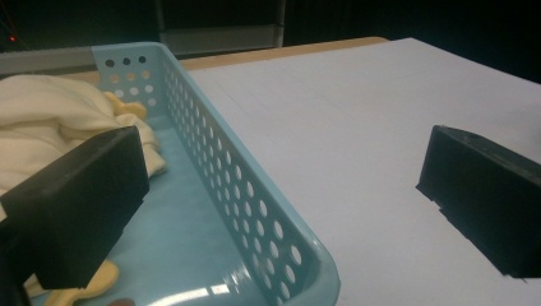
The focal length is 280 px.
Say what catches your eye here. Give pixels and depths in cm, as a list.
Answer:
- cloth (56, 121): 18.2 cm

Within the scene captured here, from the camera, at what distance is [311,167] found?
0.902 ft

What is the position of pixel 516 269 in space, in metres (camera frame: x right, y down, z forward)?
(0.054, 0.026, 0.061)

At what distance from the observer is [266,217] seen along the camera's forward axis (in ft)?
0.469

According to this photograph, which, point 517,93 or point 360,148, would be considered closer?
point 360,148

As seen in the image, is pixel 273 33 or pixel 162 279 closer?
pixel 162 279

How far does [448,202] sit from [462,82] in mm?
540

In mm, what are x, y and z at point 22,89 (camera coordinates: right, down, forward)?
(-165, -42, 183)

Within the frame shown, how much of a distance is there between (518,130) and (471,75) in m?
0.206

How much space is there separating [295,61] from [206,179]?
33.9cm

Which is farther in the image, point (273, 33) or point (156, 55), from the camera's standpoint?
point (273, 33)

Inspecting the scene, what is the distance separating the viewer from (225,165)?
0.180 meters

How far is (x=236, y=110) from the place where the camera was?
346 millimetres

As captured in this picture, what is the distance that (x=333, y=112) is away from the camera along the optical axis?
365mm

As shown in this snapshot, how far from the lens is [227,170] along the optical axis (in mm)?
179

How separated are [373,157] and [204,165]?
179 mm

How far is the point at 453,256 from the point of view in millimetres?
211

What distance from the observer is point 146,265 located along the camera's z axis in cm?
18.5
